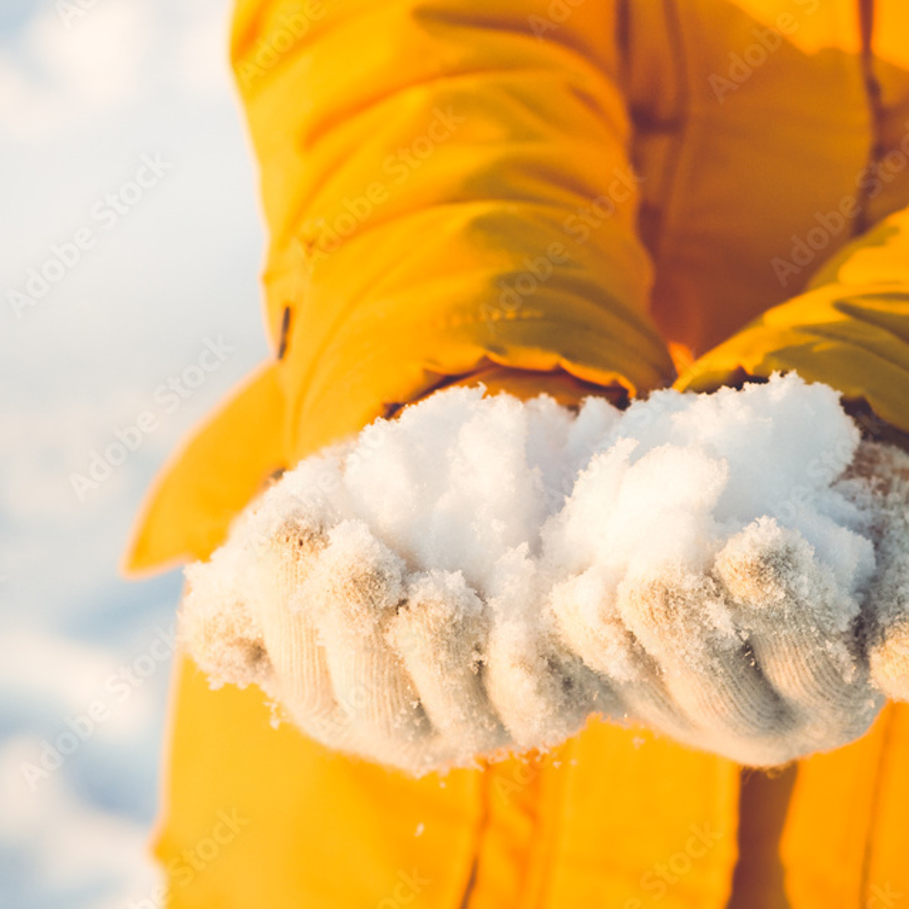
how long is the thing, the pile of snow in hands
(in cm) Answer: 17.5 centimetres
Tell me the distance between the camera and the pile of snow in hands. (in cm) Answer: 34.1 centimetres
